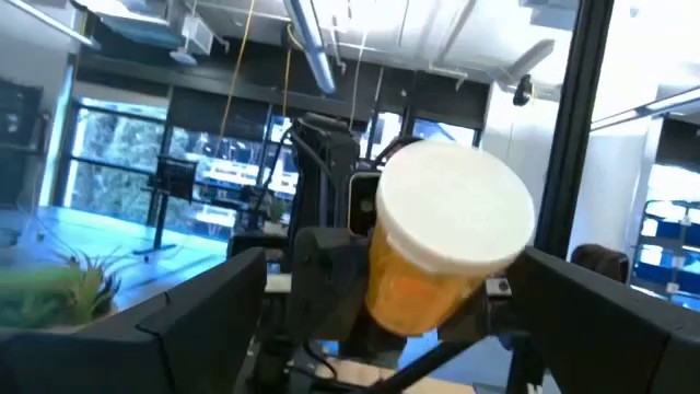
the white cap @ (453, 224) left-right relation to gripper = right
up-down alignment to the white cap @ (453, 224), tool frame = up 0.02 m
